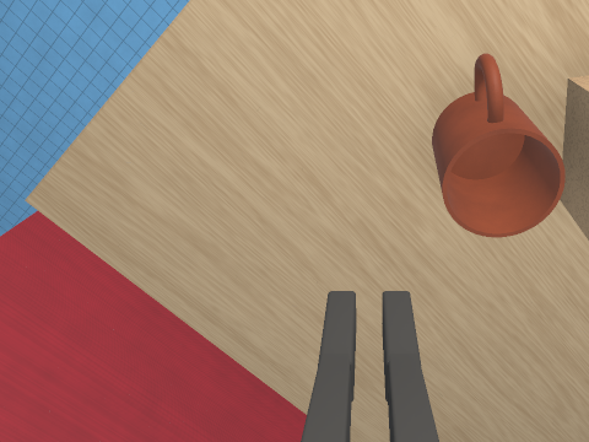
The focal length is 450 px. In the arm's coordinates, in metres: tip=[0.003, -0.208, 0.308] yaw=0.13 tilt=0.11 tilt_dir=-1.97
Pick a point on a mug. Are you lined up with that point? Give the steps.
Mug: pixel (496, 166)
Going straight down, the gripper lands at: (383, 109)
Error right in the picture ≈ 0.096 m
Error up in the picture ≈ -0.047 m
Picture right, in the arm's axes = (cos(yaw), sin(yaw)) = (cos(0.13), sin(0.13)) = (0.992, 0.130)
Picture up, in the arm's axes = (-sin(yaw), cos(yaw)) = (-0.130, 0.992)
Move = error right × picture right + error up × picture up = 0.096 × (0.992, 0.130) + (-0.047) × (-0.130, 0.992) = (0.101, -0.034) m
New position = tip + move = (0.003, -0.208) + (0.101, -0.034) = (0.104, -0.242) m
Distance to move = √(0.101² + (-0.034)²) = 0.107 m
Lined up (within 0.02 m)? 0.107 ≥ 0.02, so no
